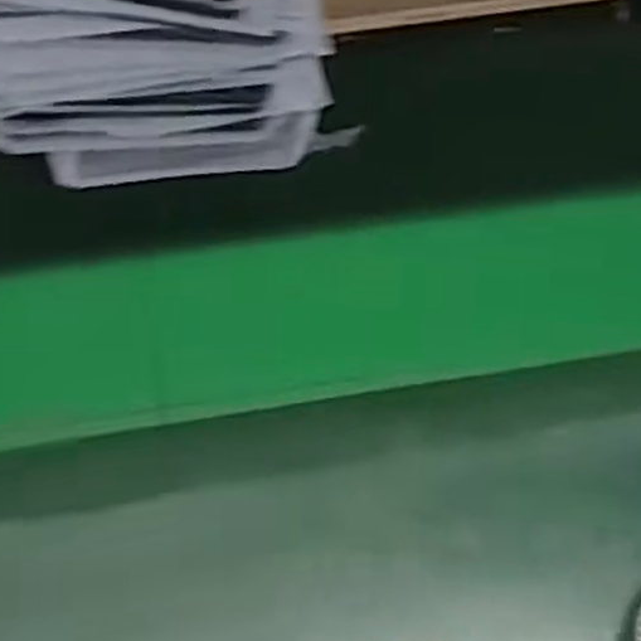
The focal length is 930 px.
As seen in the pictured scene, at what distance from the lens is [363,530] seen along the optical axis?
50.2 centimetres

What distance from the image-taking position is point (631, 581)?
0.48 m

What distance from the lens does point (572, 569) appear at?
489mm

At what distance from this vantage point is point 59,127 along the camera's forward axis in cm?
59.0

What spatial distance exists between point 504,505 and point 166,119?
1.051 ft

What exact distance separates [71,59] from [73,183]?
9.9cm

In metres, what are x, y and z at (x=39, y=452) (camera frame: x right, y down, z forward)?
(-0.153, 0.073, 0.518)

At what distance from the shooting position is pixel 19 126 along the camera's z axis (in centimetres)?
58.3

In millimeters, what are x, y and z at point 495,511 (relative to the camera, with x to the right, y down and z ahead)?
(95, 103, 500)

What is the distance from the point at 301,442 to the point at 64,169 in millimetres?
247

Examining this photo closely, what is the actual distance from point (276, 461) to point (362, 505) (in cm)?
5.5

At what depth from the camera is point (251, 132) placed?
62.3 centimetres

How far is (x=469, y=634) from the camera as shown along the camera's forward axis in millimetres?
474

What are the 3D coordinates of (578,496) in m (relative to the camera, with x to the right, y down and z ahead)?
(0.141, 0.096, 0.503)

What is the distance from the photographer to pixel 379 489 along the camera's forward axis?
20.04 inches

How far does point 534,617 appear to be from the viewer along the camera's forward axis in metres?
0.48
